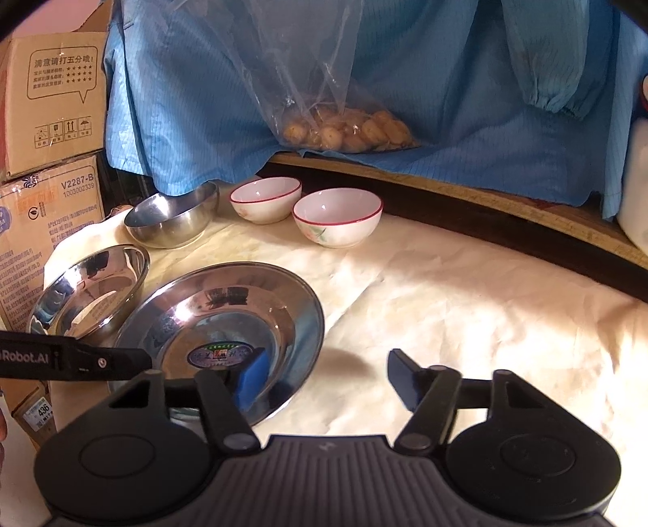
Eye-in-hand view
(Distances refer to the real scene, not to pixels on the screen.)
The vector from the spot at (232, 124) to the spot at (504, 165) has a length of 34.9 cm.
The estimated depth of the spot at (232, 124) from the camera is 36.7 cm.
The distance from the camera to the spot at (128, 213) is 31.2 cm.
The 3D distance between the spot at (406, 81) and the spot at (128, 213) comes to 36.8 cm.
